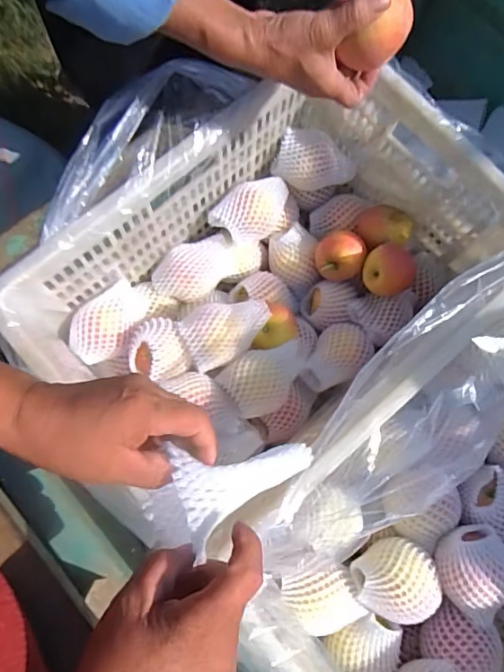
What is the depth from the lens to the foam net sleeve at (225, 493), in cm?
35.9
